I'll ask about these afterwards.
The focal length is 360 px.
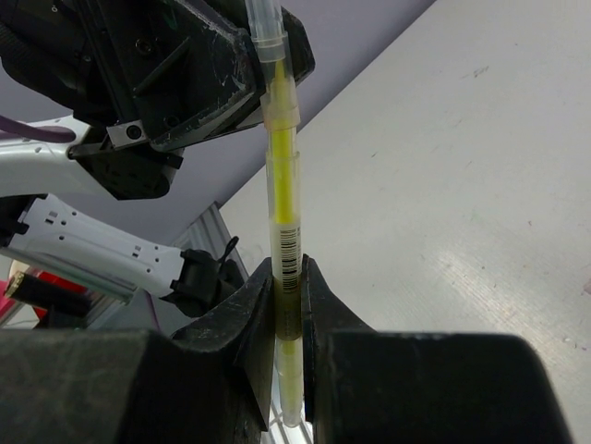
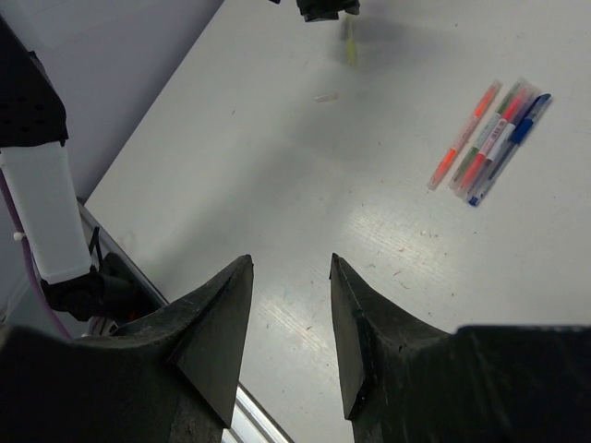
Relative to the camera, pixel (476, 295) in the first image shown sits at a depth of 0.422 m.
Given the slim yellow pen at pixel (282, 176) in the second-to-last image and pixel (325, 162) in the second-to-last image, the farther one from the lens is pixel (325, 162) in the second-to-last image.
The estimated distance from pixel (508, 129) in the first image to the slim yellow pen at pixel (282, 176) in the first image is 0.517 m.
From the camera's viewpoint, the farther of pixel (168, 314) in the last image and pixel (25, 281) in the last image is pixel (25, 281) in the last image.
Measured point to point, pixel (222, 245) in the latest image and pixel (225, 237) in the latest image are 0.013 m apart.
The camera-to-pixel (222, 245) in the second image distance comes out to 0.543 m.
